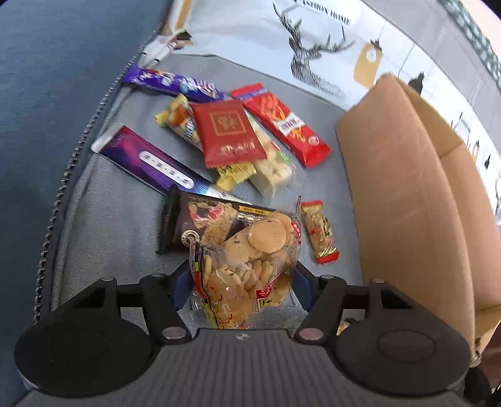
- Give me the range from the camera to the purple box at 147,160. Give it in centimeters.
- 18.9 centimeters
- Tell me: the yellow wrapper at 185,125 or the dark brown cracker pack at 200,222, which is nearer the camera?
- The dark brown cracker pack
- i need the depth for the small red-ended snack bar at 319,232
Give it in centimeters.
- 22.7 centimeters
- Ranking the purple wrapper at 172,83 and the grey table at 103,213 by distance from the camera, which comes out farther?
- The purple wrapper
